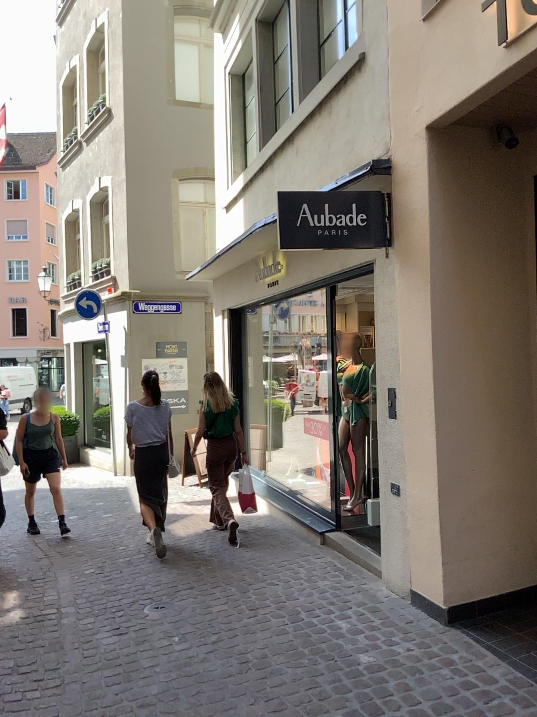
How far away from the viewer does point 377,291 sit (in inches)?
154

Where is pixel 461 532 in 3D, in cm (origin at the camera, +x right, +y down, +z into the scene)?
(113, 103, 350)

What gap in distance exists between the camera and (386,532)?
13.3 ft

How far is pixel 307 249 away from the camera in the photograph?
3906 millimetres

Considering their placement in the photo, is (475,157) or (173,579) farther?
(173,579)

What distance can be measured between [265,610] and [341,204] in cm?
265

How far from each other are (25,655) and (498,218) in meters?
3.74

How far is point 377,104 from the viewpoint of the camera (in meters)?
4.02

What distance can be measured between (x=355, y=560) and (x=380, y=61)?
3.60 meters

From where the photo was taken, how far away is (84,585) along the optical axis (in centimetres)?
445

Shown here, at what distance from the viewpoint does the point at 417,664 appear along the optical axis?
2941 millimetres

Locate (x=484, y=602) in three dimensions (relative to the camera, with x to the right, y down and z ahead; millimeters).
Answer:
(1281, 1467, 3555)

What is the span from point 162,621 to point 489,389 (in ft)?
8.11

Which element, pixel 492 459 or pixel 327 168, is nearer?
pixel 492 459

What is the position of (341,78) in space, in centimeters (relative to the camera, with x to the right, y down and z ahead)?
(51, -196, 420)

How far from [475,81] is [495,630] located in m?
2.87

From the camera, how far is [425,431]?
3643mm

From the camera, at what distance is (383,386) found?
13.0ft

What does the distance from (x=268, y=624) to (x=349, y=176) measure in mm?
2852

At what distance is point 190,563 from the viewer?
4.89 m
